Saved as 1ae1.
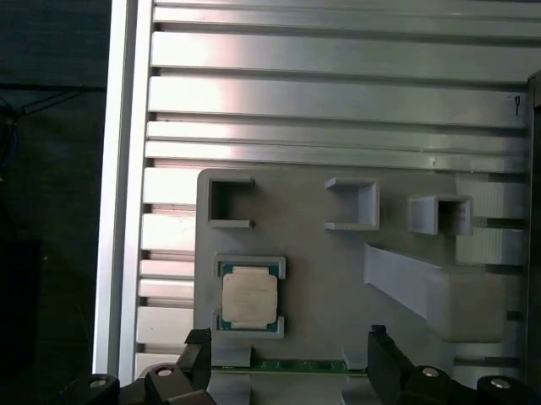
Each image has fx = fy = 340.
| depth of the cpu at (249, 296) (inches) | 10.4 |
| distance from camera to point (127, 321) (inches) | 11.2 |
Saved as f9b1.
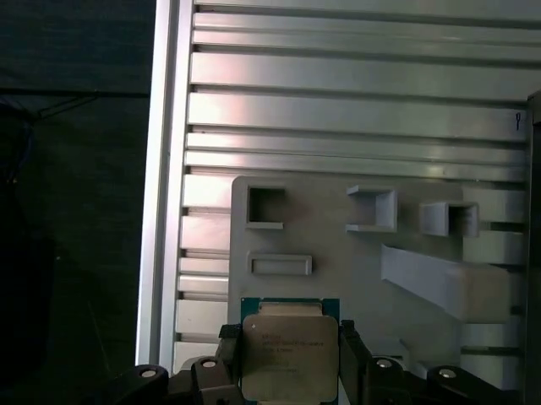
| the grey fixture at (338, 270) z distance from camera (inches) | 12.2 |
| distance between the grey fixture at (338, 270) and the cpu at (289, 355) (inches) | 6.8 |
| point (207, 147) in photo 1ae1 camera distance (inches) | 11.4 |
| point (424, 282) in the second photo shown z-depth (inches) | 8.9 |
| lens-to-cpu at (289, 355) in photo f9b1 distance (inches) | 5.8 |
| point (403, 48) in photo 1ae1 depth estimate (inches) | 11.4 |
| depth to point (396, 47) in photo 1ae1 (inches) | 11.4 |
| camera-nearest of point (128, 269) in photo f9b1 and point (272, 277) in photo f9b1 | point (272, 277) in photo f9b1 |
